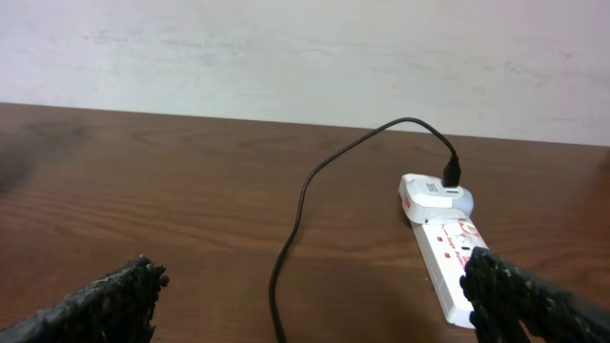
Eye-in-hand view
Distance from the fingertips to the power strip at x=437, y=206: 265 millimetres.
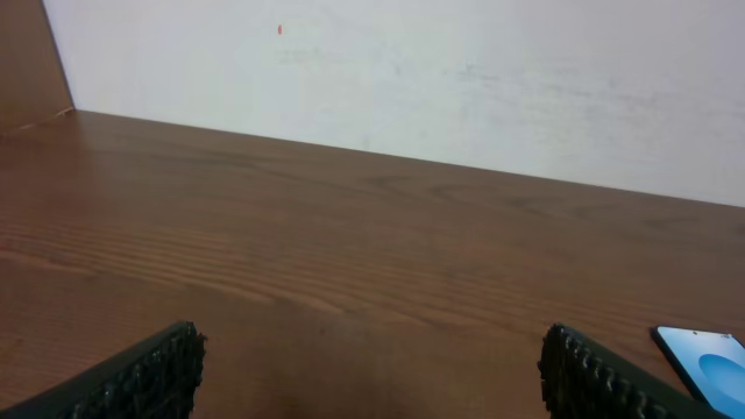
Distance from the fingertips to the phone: 368 millimetres.
